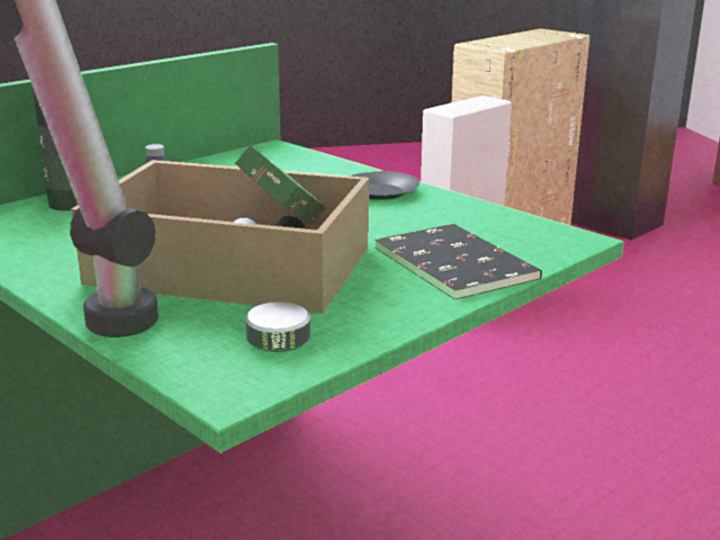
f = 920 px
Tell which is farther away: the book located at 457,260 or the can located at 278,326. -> the book
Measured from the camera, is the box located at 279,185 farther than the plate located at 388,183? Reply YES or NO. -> NO
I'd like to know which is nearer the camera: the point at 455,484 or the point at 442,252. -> the point at 442,252
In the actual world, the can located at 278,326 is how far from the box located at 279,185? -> 0.25 metres
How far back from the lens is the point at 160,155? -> 1.57 metres
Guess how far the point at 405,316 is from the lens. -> 1.28 metres
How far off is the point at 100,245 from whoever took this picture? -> 1.17 metres
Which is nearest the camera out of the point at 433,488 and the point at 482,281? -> the point at 482,281
